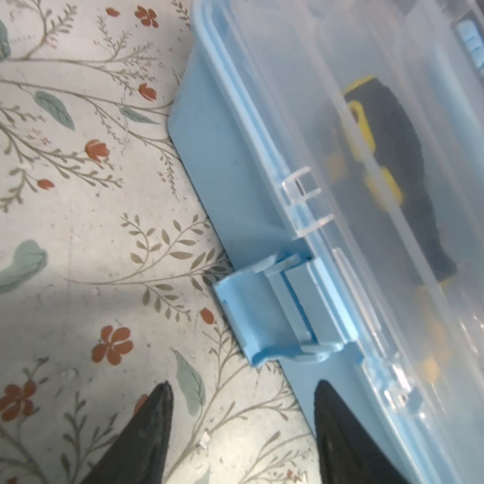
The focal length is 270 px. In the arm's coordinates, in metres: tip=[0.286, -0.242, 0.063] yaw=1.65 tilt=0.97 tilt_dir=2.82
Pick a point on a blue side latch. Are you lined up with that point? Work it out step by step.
Blue side latch: pixel (283, 306)
Spot straight below the gripper: (188, 389)
Offset right in the picture: about 0.021 m
Offset up in the picture: about 0.031 m
Picture right, in the arm's axes = (cos(yaw), sin(yaw)) = (cos(1.65), sin(1.65)) = (-0.079, 0.997)
Picture up, in the arm's axes = (-sin(yaw), cos(yaw)) = (-0.997, -0.079)
Move = offset right * picture right + offset up * picture up = 0.021 * (-0.079, 0.997) + 0.031 * (-0.997, -0.079) = (-0.033, 0.018) m
Goal = tip + move = (0.286, -0.242) + (-0.033, 0.018) = (0.253, -0.224) m
Length of the move = sqrt((-0.033)^2 + 0.018^2) = 0.038 m
Lined up (within 0.02 m)? 0.038 >= 0.02, so no
